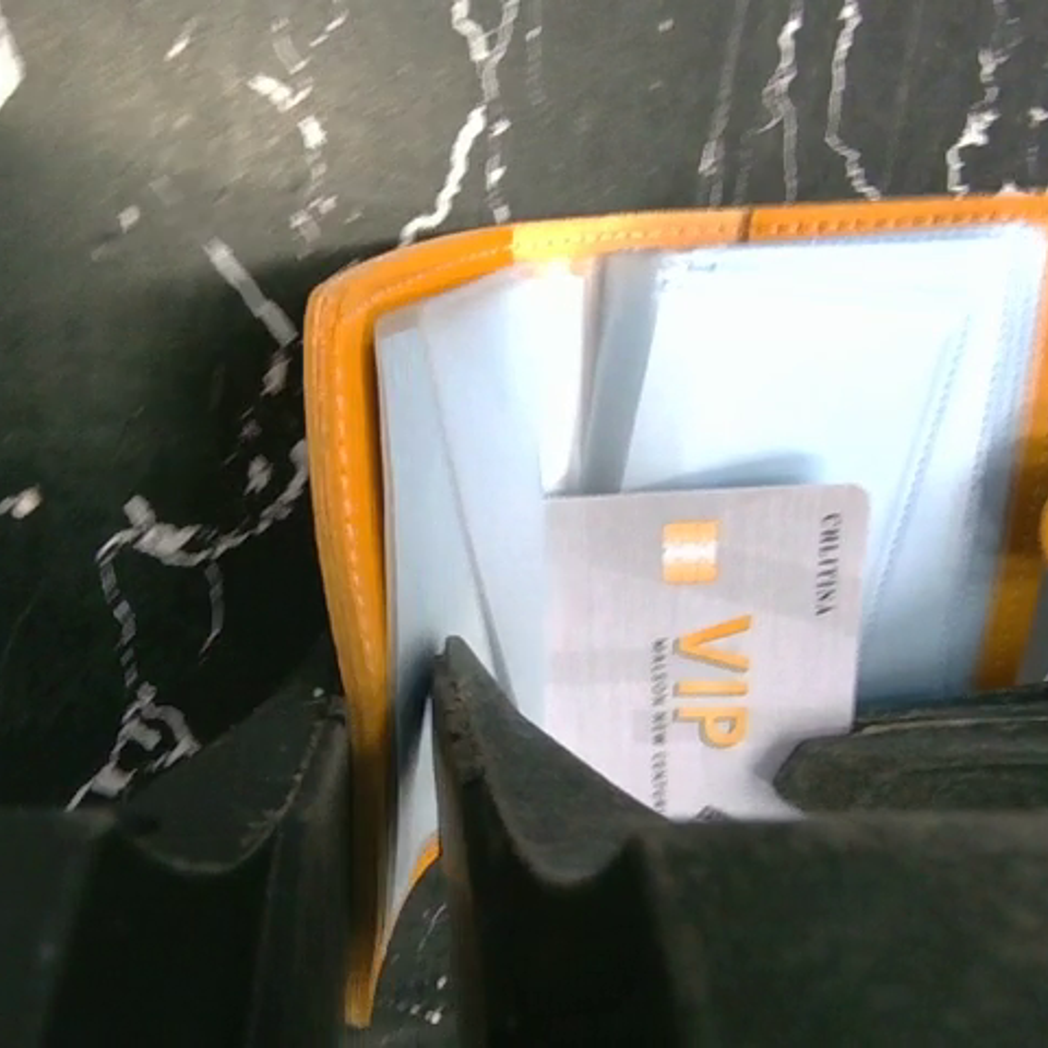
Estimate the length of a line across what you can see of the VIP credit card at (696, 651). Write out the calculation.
True span ≈ 5.0 cm
Edges: (551, 651), (856, 651)
Apparent span = 856 − 551 = 305 px
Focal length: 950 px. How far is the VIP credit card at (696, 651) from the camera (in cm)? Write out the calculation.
Distance from the camera = focal length × true span ÷ apparent span = 950 × 5.0 ÷ 305 = 15.6 cm
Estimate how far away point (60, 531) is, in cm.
12.7
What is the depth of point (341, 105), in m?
0.126
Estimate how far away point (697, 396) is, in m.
0.146
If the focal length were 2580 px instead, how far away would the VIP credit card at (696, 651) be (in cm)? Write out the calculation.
Distance from the camera = focal length × true span ÷ apparent span = 2580 × 5.0 ÷ 305 = 42.3 cm
